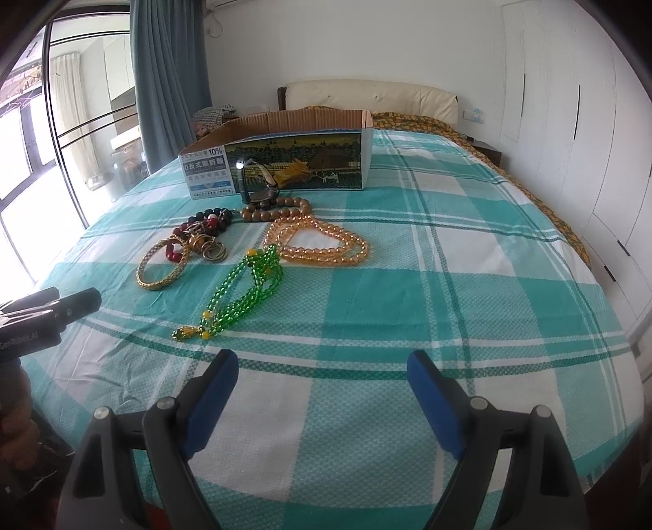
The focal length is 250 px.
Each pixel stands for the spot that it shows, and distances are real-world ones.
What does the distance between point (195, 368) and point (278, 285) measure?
0.092m

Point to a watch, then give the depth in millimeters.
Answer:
(255, 184), 333 millimeters

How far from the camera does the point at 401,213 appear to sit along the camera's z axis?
274mm

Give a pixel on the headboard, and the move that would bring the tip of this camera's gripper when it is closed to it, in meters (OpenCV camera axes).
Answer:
[367, 94], offset (0.420, -1.757, 1.666)

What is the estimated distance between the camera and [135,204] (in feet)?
1.315

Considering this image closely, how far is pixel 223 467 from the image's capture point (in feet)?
0.328

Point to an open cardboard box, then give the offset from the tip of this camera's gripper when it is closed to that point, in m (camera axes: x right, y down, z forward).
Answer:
(285,163), offset (-0.049, -0.195, 0.177)

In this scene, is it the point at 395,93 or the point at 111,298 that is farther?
the point at 395,93

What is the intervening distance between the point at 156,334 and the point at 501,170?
1.890 m

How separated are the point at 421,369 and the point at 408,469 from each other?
0.059 meters

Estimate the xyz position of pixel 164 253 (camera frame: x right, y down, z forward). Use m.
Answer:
(-0.184, -0.033, 0.251)

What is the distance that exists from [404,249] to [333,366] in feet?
0.441

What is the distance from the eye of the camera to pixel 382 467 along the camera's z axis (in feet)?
0.324

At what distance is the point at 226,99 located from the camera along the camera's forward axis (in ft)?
6.689

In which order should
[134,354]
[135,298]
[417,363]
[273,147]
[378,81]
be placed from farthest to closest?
[378,81], [273,147], [135,298], [134,354], [417,363]

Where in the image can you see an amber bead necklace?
[322,245]

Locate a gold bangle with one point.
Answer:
(162,266)

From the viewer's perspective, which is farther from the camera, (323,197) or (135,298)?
(323,197)

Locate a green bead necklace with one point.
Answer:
[245, 294]

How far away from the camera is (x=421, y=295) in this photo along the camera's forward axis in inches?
7.15

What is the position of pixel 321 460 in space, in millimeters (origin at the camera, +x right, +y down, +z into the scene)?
(0, 92, 105)

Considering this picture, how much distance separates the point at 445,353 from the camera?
0.144 meters

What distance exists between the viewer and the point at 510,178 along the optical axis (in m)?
1.139
